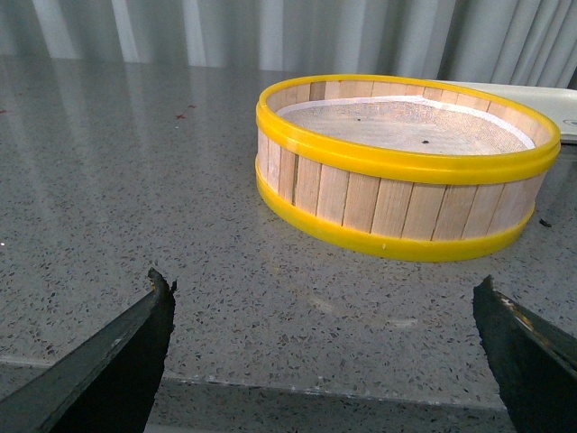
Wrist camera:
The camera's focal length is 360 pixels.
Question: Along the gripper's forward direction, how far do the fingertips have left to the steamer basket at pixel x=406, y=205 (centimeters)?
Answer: The steamer basket at pixel x=406, y=205 is 10.0 cm ahead.

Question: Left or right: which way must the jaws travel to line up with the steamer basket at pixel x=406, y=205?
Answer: Right for the steamer basket at pixel x=406, y=205.

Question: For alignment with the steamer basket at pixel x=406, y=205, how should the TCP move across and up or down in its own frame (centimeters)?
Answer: You'd move 5.7 cm right and 2.3 cm down.

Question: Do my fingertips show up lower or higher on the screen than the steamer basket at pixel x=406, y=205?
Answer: The fingertips are lower in the image.

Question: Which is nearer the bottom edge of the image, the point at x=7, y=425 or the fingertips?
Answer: The point at x=7, y=425 is nearer the bottom of the image than the fingertips.

